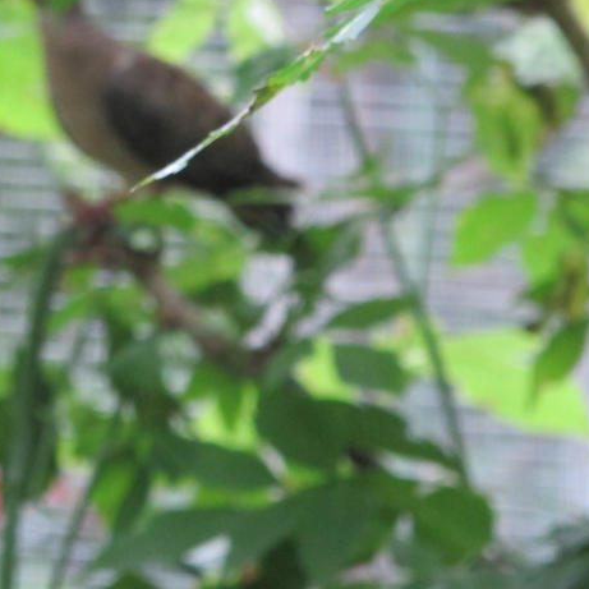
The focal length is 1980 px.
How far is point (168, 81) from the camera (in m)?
2.016
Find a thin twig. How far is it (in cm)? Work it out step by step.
Location: (413, 293)
Edges: (343, 84), (468, 484)
Span in the image = √((468 - 343)² + (484 - 84)²) = 419 px
Physical span ≈ 26.5 cm
Depth = focal length · physical span / span in the image = 1980 · 26.5 / 419 = 125.2 cm
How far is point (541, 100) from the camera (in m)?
1.596
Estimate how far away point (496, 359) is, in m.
1.643
